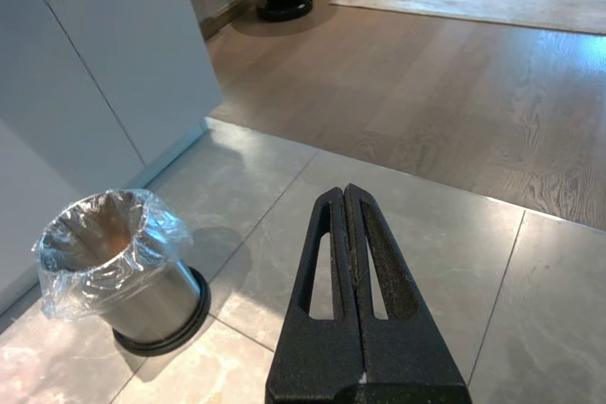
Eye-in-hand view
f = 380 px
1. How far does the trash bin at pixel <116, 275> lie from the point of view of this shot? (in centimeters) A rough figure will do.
61 centimeters.
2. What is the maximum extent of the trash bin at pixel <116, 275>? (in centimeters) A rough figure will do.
35 centimeters.
